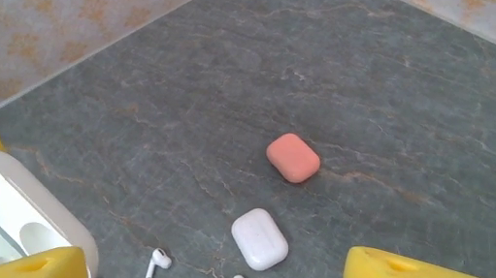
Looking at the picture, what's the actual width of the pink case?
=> It measures about 2.3 inches.
